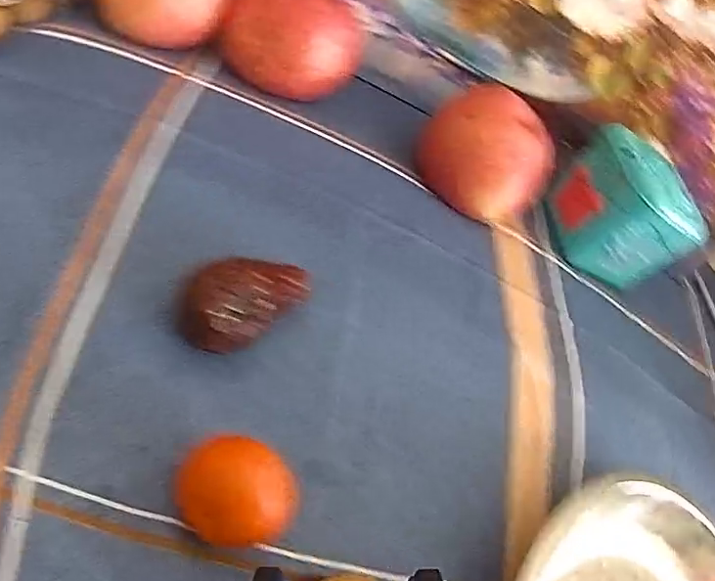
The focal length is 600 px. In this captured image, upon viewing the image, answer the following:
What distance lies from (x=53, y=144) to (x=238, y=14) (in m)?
0.130

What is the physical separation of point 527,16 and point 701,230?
0.183 meters

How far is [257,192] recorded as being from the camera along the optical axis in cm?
27.6

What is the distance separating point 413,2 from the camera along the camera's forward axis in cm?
36.0

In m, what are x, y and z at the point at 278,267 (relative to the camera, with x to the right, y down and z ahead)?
(-0.030, -0.009, 0.230)

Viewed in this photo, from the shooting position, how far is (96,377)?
0.630 feet

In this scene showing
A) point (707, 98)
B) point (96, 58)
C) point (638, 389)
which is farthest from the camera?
point (707, 98)

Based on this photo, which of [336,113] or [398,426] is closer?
[398,426]

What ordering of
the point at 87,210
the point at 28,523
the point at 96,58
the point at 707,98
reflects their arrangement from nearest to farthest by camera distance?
1. the point at 28,523
2. the point at 87,210
3. the point at 96,58
4. the point at 707,98

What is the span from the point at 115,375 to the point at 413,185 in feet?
0.679

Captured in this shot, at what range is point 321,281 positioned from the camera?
0.263 meters

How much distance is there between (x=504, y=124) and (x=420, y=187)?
0.061m

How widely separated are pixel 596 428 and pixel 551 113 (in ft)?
0.748

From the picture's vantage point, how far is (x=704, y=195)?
43.7cm

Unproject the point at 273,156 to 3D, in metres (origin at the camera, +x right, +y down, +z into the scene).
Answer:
(-0.041, -0.068, 0.296)

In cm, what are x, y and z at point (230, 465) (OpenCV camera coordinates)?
(-3.8, 5.1, 16.8)

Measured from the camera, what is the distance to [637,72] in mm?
378

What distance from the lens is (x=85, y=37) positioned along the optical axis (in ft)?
0.945

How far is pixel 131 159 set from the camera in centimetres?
25.2

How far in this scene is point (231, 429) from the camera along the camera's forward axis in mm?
206

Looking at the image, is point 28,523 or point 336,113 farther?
point 336,113

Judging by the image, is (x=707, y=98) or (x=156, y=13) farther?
(x=707, y=98)

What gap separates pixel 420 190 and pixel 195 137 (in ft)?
0.432
